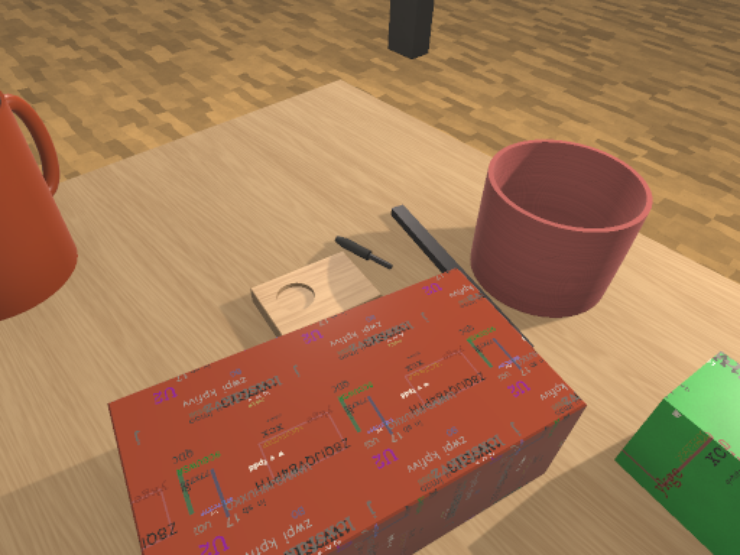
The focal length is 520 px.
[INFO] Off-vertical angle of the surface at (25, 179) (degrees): 0 degrees
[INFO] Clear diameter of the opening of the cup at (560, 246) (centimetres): 9 centimeters
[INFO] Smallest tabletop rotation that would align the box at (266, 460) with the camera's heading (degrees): 59 degrees
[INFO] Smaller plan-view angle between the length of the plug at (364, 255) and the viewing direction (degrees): 56 degrees
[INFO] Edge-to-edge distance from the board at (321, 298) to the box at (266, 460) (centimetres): 4 centimeters
